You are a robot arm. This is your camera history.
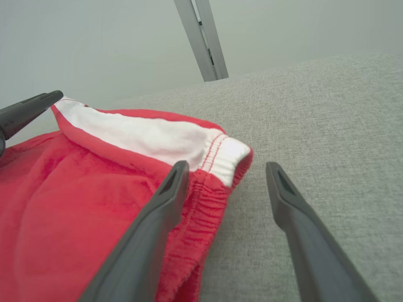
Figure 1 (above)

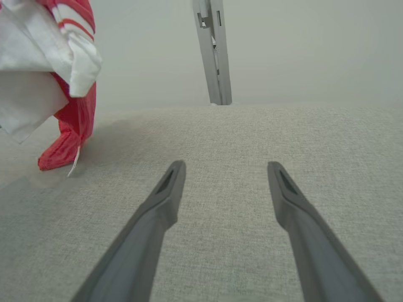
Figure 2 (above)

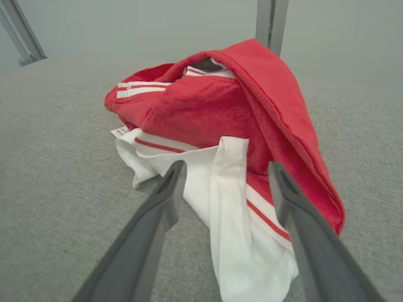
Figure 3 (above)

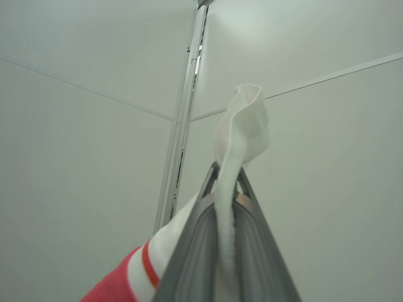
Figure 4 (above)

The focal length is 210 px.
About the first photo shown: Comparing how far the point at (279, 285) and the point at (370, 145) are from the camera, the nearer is the point at (279, 285).
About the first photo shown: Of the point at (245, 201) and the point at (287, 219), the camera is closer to the point at (287, 219).
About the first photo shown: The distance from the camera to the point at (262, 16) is 45.9cm.
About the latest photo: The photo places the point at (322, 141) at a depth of 43.4cm.
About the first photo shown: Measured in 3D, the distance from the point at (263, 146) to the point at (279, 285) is 9.0cm.
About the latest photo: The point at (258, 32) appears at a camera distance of 62.0cm.
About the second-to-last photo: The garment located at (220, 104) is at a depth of 14.3cm.
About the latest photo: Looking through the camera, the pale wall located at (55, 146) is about 60.5cm away.
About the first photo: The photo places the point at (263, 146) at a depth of 15.2cm.
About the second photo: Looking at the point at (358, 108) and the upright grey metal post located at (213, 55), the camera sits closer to the point at (358, 108).
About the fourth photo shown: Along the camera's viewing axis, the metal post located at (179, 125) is 76.9cm out.
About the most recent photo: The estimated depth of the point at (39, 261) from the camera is 53.7cm.
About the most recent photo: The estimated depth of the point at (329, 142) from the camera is 42.2cm.
